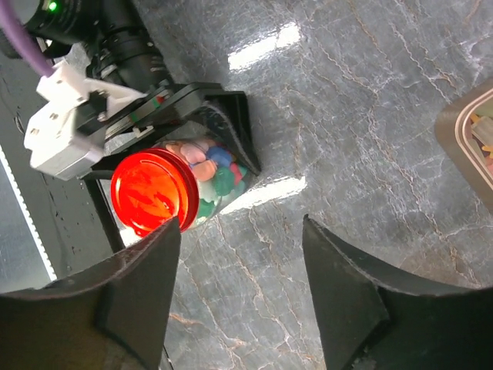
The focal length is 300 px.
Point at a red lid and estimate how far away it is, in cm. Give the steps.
Pixel: (155, 189)
Opposite edges: (112, 197), (197, 185)
Size in the image = √((197 - 112)² + (197 - 185)²) = 86 px
Real size ≈ 5.9 cm
Depth = focal length × real size / size in the image = 300 × 5.9 / 86 = 20.6 cm
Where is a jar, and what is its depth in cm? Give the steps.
Pixel: (187, 179)
Opposite edges: (161, 142), (197, 226)
Size in the image = √((197 - 161)² + (226 - 142)²) = 91 px
Real size ≈ 6.6 cm
Depth = focal length × real size / size in the image = 300 × 6.6 / 91 = 21.8 cm
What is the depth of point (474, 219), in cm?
26.2
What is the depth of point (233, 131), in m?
0.25
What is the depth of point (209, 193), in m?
0.23
